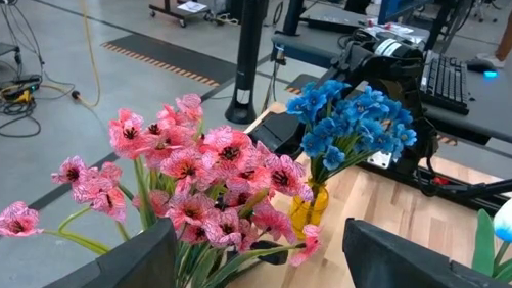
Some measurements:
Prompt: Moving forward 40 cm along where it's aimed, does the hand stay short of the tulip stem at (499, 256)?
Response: no

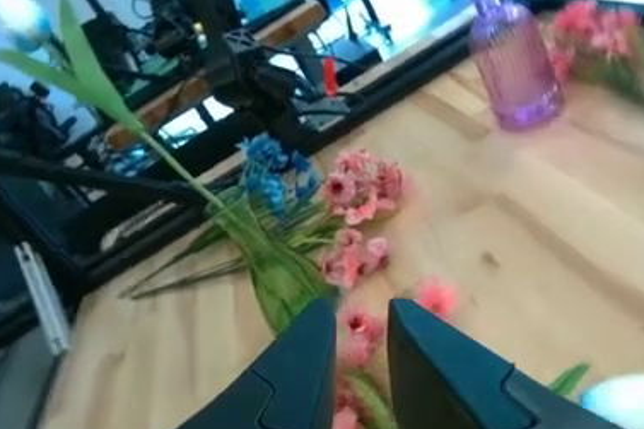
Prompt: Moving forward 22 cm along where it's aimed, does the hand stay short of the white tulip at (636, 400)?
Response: no

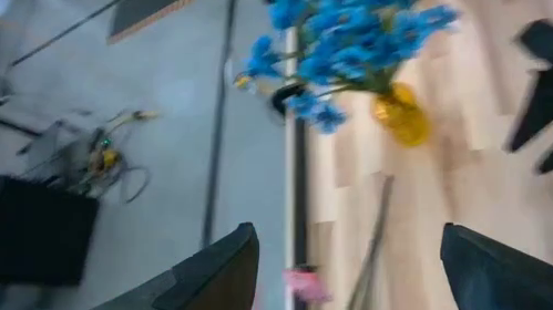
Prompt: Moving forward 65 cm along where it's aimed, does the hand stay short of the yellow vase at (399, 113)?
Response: no

